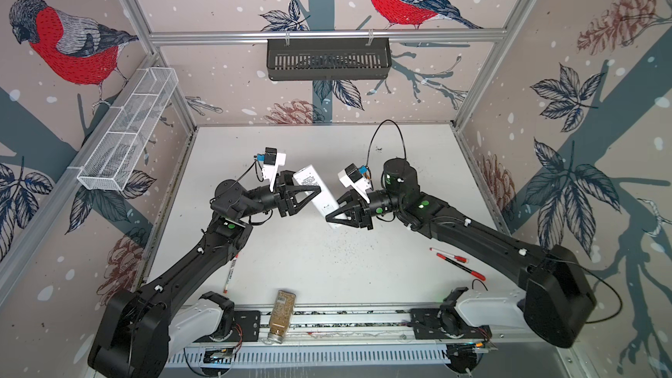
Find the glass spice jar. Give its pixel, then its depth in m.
(282, 308), 0.734 m
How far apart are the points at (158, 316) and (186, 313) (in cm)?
18.0
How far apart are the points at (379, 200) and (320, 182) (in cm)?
14.6
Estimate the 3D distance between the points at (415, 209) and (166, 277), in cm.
49.5
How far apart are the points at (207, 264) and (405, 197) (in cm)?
42.6
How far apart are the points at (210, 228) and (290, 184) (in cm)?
20.5
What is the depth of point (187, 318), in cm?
54.7
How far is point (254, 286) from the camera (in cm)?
82.1
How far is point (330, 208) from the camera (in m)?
0.661
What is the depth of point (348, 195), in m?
0.677
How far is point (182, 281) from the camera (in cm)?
47.2
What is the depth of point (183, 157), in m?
1.220
